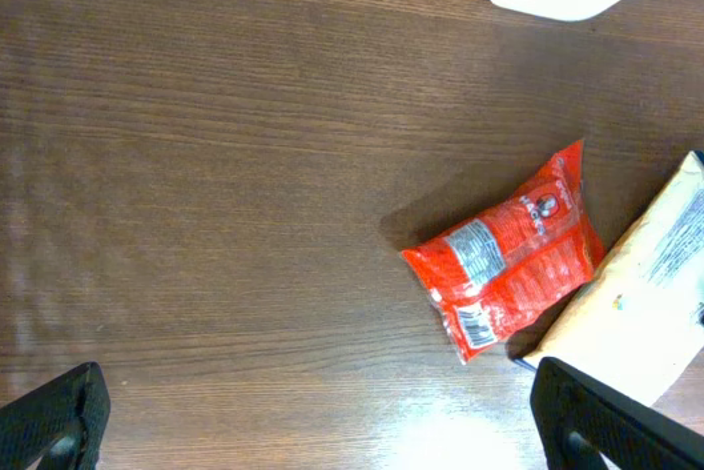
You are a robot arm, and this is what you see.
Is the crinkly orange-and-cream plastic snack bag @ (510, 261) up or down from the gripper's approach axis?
down
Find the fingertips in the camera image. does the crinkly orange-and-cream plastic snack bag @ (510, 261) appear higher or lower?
higher
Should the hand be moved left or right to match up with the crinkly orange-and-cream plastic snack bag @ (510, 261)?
right
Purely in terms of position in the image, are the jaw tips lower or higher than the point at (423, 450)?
higher
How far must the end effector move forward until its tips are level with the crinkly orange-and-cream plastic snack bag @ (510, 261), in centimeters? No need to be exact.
21 cm
